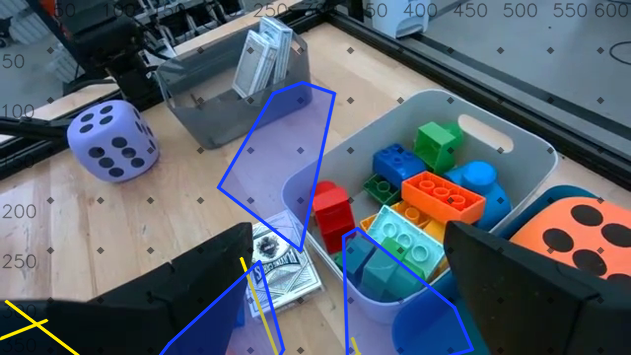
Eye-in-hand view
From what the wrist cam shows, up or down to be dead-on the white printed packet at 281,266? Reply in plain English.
Looks like down.
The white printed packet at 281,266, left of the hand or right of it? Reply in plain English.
Going by the photo, left.
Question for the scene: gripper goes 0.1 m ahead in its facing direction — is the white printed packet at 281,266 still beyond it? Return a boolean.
True
